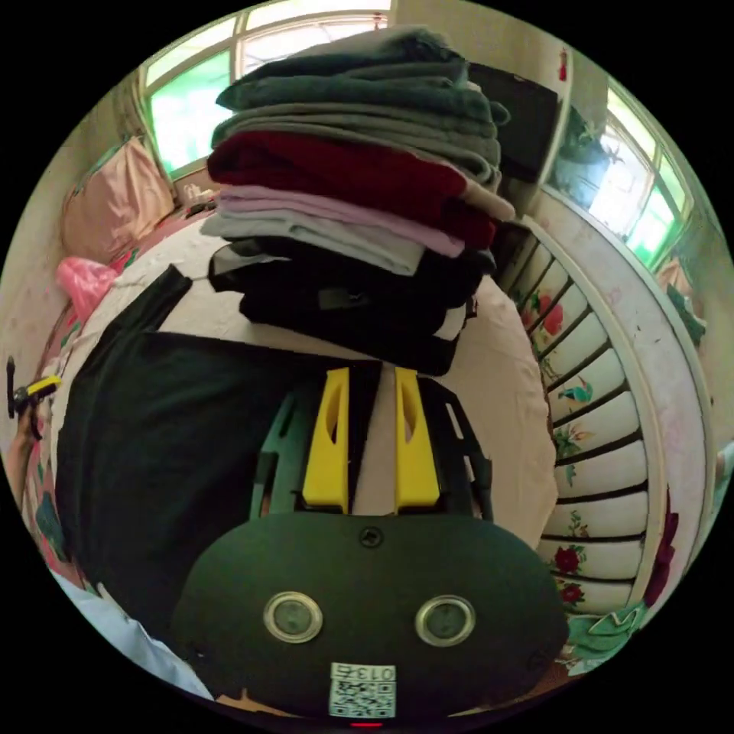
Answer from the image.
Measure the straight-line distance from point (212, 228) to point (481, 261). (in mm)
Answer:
Looks like 308 millimetres.
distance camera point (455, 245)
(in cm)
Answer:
Close to 15.1 centimetres.
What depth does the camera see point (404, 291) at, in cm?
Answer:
It's 19.5 centimetres away.
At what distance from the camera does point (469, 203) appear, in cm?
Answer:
12.4 centimetres or so.
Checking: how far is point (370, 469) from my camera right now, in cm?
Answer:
That's 21.1 centimetres.
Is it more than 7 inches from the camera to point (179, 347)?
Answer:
Yes.
